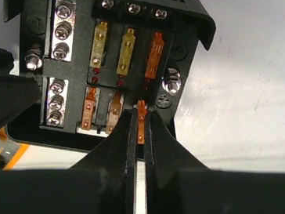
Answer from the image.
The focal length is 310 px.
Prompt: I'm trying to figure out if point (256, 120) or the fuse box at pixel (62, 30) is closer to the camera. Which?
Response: The fuse box at pixel (62, 30) is closest.

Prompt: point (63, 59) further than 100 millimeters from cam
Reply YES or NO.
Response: YES

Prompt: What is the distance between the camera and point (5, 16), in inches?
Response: It's about 5.0 inches away.

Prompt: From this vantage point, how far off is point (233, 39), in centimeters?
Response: Roughly 16.4 centimeters.

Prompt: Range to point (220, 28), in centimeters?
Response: Approximately 16.0 centimeters.

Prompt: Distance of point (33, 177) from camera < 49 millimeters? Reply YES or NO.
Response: YES

